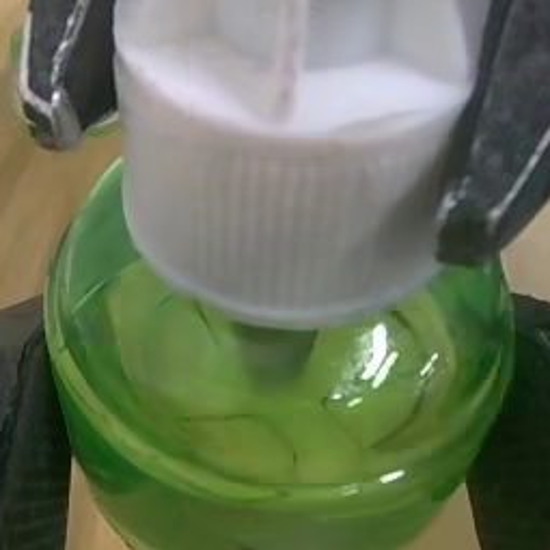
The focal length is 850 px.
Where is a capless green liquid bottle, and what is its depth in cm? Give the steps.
Pixel: (268, 462)
Endpoints: (50, 347), (471, 461)
Span in the image = √((471 - 50)² + (461 - 347)²) = 436 px
Physical span ≈ 3.8 cm
Distance = focal length · physical span / span in the image = 850 · 3.8 / 436 = 7.4 cm
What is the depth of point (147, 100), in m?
0.06
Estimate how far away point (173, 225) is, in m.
0.06
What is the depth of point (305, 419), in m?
0.07
